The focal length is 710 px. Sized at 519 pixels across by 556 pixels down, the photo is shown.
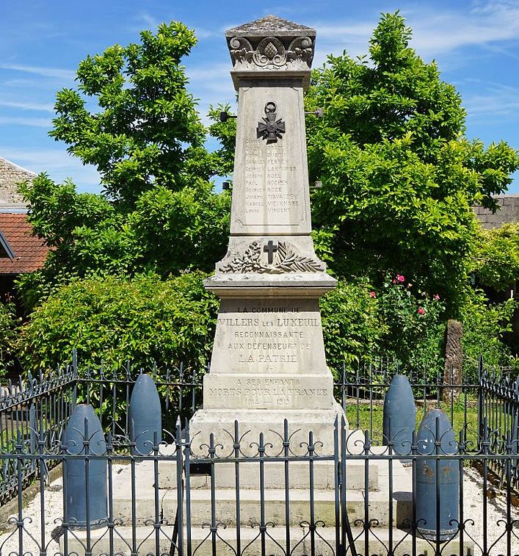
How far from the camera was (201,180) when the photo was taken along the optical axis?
43.2 ft

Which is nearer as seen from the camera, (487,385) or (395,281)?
(487,385)

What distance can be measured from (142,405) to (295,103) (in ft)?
12.3

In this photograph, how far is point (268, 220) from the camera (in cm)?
710

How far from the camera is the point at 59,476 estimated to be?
852 centimetres

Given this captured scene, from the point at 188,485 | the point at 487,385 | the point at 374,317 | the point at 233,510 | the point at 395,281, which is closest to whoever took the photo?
the point at 188,485

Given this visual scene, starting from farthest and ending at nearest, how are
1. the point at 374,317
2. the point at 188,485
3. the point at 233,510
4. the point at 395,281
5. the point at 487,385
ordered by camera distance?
1. the point at 395,281
2. the point at 374,317
3. the point at 487,385
4. the point at 233,510
5. the point at 188,485

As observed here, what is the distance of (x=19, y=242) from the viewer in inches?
652

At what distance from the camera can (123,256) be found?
1275 centimetres

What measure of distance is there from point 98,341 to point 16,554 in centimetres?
438

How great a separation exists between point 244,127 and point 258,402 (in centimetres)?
275

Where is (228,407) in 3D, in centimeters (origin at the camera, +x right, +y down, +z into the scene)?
(-30, 128, 700)

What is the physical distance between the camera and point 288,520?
220 inches

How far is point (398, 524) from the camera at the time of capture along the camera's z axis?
6121 mm

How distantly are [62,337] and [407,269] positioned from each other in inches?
297

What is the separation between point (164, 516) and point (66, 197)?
7982 mm

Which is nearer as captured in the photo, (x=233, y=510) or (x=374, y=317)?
(x=233, y=510)

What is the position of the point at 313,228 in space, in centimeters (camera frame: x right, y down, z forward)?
(107, -97, 1391)

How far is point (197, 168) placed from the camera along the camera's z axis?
1394 cm

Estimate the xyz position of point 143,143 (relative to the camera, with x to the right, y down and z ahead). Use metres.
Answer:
(-2.26, -2.62, 13.81)

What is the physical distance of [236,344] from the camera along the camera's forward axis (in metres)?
7.07

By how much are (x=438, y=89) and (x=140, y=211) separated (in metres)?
6.63

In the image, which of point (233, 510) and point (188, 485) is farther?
point (233, 510)
